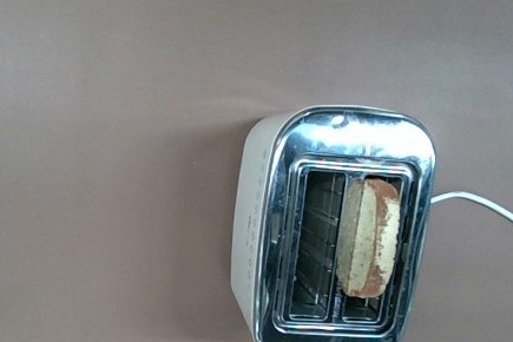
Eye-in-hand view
Prompt: Guess the length of the bread.
[A] 4.7 cm
[B] 22.3 cm
[C] 10.3 cm
[D] 2.2 cm
Response: C

Prompt: will need to grip the bread, how wide is it
[A] 3.2 cm
[B] 1.2 cm
[C] 5.2 cm
[D] 2.0 cm
Response: C

Prompt: Tell me the distance from the viewpoint to the bread.
[A] 77.0 cm
[B] 154.7 cm
[C] 38.3 cm
[D] 311.0 cm
Response: C

Prompt: Q: distance between the toaster @ <303, 158> and the bread @ <369, 227>?
[A] 8.1 cm
[B] 25.8 cm
[C] 14.4 cm
[D] 4.5 cm
Response: A

